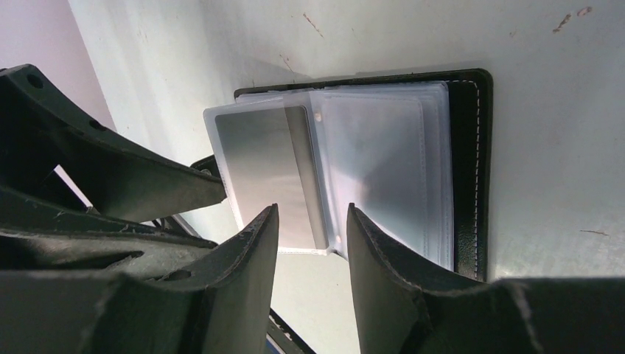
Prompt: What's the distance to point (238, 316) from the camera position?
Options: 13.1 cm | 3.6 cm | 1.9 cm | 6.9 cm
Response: 6.9 cm

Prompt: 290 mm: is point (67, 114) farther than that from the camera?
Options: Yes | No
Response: No

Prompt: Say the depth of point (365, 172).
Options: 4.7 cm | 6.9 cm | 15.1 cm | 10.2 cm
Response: 15.1 cm

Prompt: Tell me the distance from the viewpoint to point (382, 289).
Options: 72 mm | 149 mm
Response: 72 mm

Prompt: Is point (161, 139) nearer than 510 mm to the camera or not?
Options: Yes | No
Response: Yes

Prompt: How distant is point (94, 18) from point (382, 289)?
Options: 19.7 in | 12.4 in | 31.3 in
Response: 19.7 in

